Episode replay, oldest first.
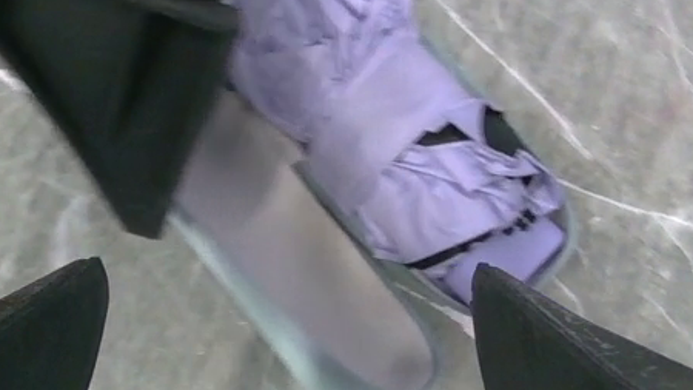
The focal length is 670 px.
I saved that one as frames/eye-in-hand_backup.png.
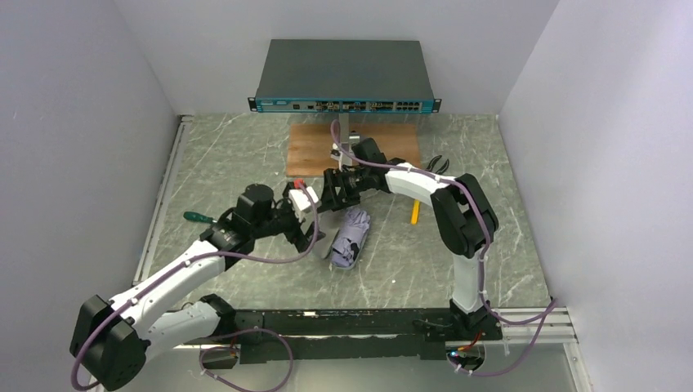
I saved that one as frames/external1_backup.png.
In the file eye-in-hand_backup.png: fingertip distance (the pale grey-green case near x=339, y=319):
157 millimeters.
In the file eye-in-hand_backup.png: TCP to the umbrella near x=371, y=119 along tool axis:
112 millimeters.
